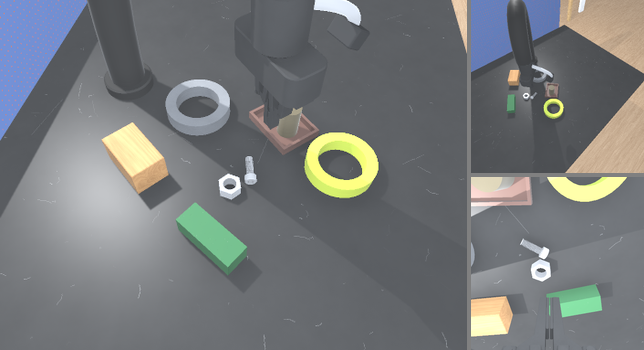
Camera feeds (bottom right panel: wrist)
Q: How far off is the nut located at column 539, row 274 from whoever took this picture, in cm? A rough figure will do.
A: 26 cm from the camera.
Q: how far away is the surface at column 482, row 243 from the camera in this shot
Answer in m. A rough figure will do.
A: Estimated at 0.24 m.
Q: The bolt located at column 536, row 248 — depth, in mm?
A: Estimated at 231 mm.
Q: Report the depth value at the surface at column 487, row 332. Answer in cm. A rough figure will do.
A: Roughly 28 cm.
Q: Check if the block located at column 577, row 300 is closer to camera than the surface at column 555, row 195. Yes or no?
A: no
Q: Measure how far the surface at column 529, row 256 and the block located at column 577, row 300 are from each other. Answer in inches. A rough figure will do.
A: It comes to 5 in.
